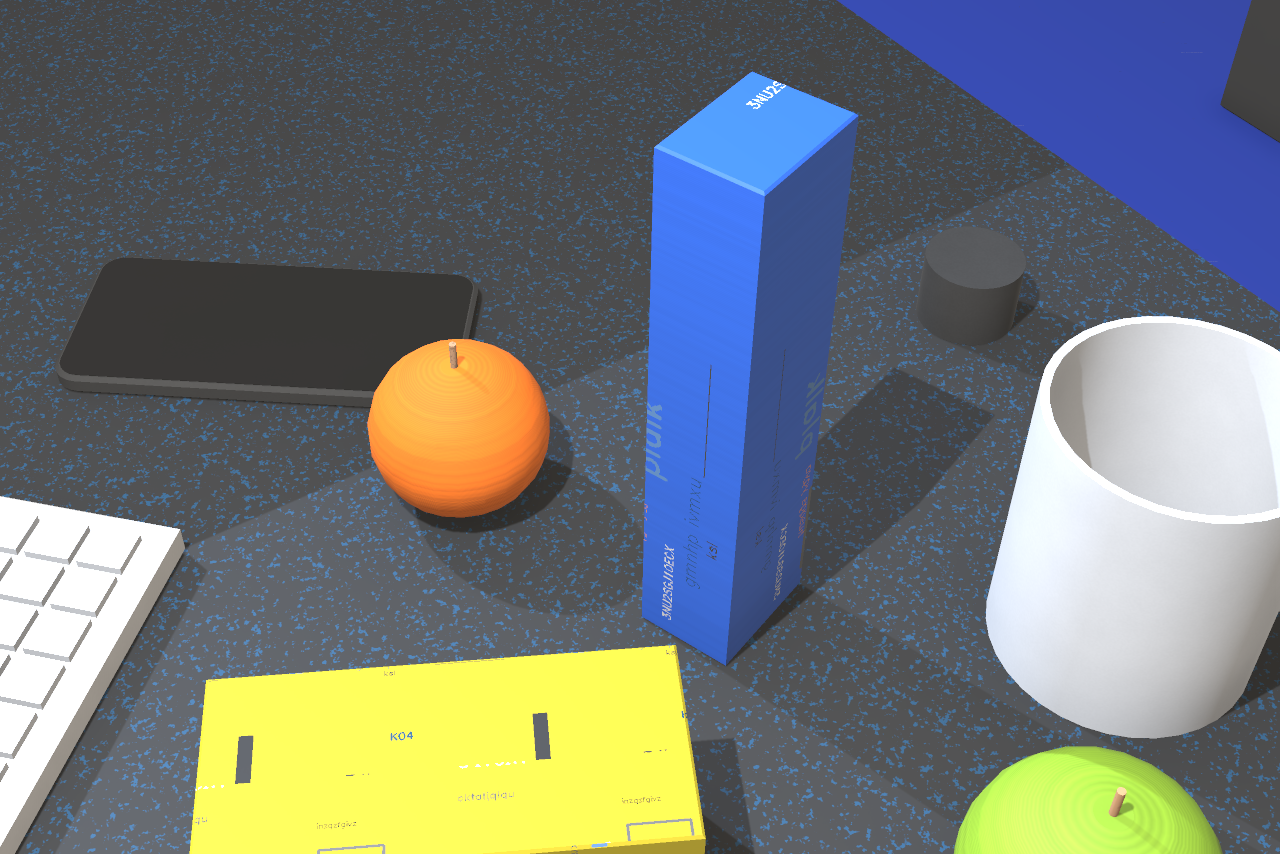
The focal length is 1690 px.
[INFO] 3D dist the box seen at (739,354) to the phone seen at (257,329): 26.9 cm
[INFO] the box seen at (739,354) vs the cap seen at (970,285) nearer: the box
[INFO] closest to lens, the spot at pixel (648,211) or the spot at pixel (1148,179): the spot at pixel (648,211)
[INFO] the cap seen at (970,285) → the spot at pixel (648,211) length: 15.4 cm
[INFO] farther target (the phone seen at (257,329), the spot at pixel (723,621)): the phone seen at (257,329)
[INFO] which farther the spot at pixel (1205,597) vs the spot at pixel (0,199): the spot at pixel (0,199)
